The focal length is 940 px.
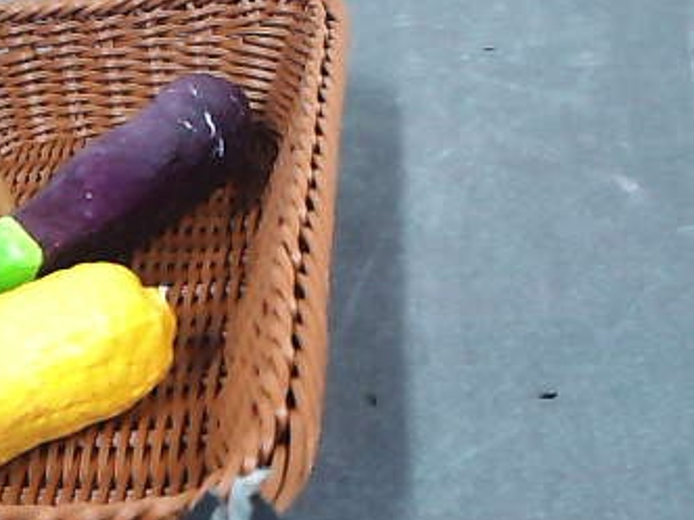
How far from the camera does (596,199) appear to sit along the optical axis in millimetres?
371

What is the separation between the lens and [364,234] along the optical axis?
36.2 cm

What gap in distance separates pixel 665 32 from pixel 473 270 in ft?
0.67

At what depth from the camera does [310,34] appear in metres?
0.37

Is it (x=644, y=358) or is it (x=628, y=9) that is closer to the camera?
(x=644, y=358)

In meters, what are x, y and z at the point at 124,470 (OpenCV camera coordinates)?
(-0.063, 0.060, 0.259)

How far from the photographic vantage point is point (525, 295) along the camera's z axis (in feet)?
1.08

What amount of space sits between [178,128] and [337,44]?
0.222 feet

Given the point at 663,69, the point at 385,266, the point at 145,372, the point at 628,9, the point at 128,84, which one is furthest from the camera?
the point at 628,9

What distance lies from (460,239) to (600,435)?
10.3 cm

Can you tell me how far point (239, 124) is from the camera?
0.35 metres

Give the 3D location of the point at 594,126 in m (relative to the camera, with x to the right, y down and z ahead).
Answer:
(0.102, -0.055, 0.415)

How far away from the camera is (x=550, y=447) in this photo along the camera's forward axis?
27.4 cm

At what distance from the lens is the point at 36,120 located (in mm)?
411

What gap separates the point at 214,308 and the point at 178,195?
41 millimetres

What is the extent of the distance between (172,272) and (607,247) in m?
0.15

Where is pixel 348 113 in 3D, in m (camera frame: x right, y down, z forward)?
(0.000, -0.067, 0.439)

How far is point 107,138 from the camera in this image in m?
0.31

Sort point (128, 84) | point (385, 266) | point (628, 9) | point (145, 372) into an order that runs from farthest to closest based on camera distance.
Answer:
point (628, 9) > point (128, 84) > point (385, 266) > point (145, 372)

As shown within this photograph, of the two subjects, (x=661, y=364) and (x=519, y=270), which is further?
(x=519, y=270)

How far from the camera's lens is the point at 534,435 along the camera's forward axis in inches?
10.93

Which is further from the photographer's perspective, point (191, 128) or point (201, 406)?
point (191, 128)
